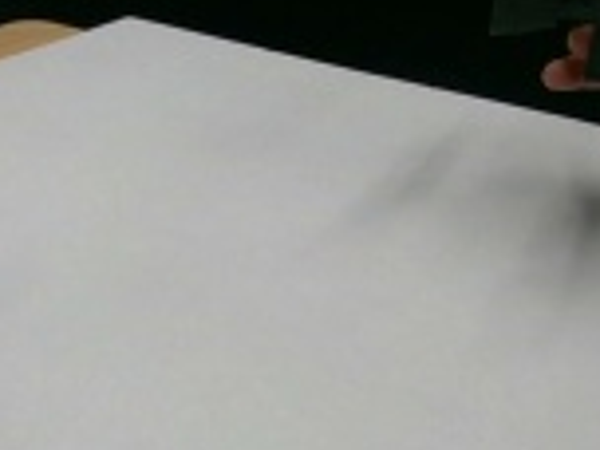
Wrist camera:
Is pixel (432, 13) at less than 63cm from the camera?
no
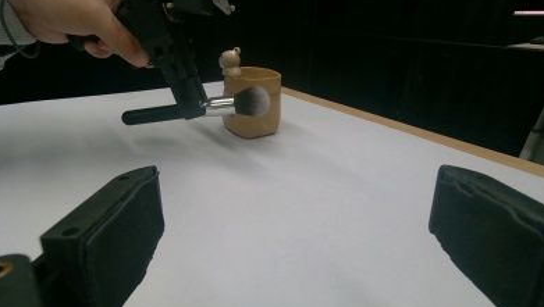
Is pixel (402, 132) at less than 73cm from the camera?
yes
